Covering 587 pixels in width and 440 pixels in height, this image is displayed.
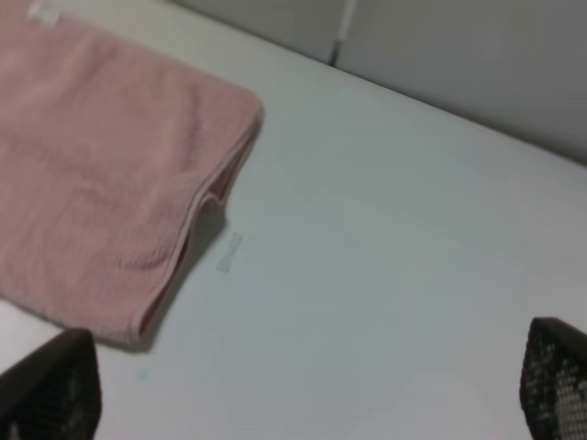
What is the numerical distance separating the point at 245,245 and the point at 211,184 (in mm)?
61

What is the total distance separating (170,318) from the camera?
0.44 meters

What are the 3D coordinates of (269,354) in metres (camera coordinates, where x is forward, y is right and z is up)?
(0.442, -0.020, -0.105)

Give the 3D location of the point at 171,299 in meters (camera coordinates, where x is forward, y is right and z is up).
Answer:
(0.449, -0.099, -0.063)

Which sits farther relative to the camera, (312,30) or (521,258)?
(312,30)

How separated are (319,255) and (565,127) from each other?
13.38 inches

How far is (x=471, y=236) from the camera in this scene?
0.55 meters

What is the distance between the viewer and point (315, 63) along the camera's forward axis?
643 millimetres

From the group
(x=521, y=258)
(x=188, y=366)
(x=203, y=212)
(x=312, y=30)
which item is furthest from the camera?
(x=312, y=30)

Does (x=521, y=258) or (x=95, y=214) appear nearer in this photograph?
(x=95, y=214)

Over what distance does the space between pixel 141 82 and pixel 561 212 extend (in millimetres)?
458

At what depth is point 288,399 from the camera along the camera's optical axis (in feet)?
1.40

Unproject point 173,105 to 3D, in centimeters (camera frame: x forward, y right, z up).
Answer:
(55.3, -12.0, 11.4)

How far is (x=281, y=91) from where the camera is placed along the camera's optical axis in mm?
608

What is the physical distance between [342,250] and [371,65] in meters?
0.25

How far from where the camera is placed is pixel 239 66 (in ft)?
2.03

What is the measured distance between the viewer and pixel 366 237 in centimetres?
52.5

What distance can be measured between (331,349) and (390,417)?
6.8cm

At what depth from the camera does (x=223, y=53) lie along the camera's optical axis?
0.62m

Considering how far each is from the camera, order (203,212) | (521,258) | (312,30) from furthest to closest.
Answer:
(312,30) > (521,258) > (203,212)

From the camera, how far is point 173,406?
1.330 feet

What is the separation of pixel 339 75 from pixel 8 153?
1.158ft

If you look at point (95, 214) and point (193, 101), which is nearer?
point (95, 214)
